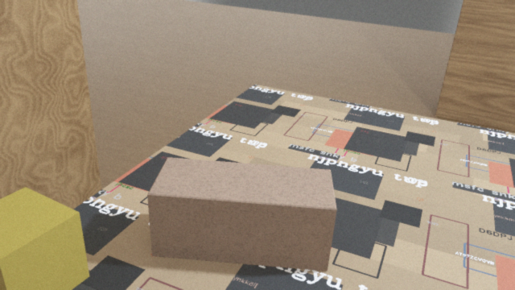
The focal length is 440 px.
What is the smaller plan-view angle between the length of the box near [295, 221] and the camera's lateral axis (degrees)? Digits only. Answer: 4
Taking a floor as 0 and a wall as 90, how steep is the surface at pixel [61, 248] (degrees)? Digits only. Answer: 90
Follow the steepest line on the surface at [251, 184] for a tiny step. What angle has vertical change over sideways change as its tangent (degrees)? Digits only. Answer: 0
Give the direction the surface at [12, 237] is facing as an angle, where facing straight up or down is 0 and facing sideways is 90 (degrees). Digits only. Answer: 0
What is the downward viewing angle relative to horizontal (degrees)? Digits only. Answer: 27
